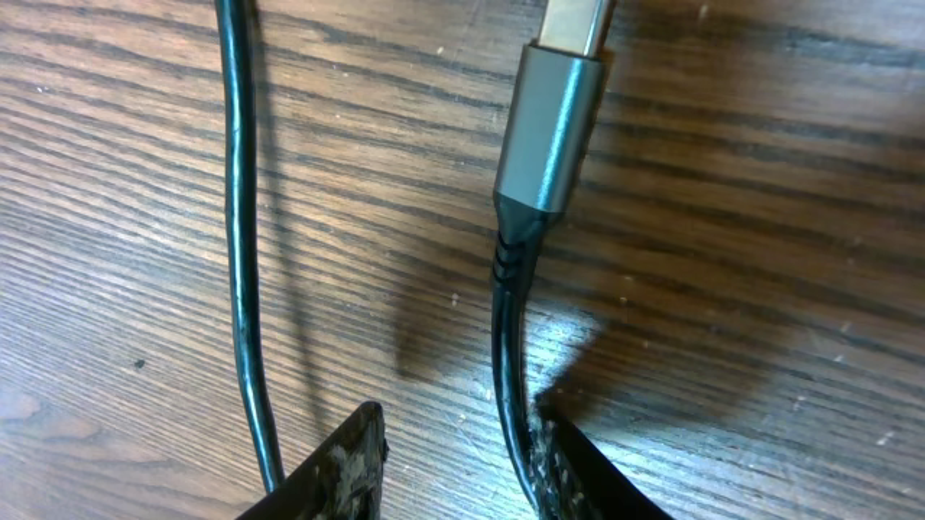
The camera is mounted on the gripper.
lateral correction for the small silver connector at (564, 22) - right
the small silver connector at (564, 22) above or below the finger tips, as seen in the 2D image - above
